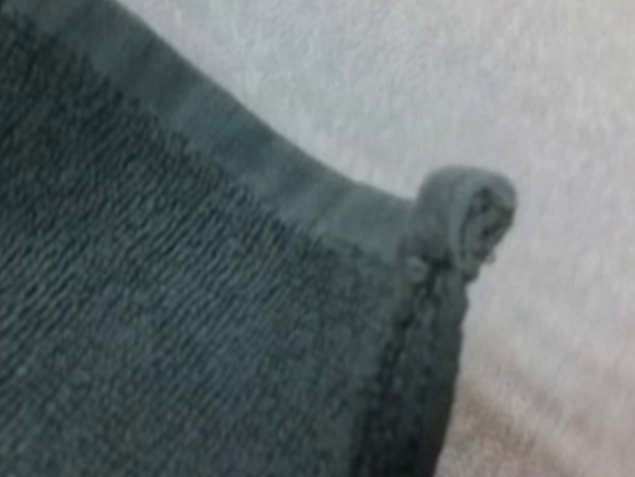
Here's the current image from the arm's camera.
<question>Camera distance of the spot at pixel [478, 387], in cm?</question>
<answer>~36.1cm</answer>
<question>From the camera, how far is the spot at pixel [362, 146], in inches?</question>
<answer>~15.6in</answer>
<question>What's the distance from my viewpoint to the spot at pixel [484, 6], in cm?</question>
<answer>~41.9cm</answer>
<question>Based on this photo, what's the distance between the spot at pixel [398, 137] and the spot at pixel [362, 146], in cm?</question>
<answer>~1.7cm</answer>
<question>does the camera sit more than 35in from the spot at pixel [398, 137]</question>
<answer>No</answer>
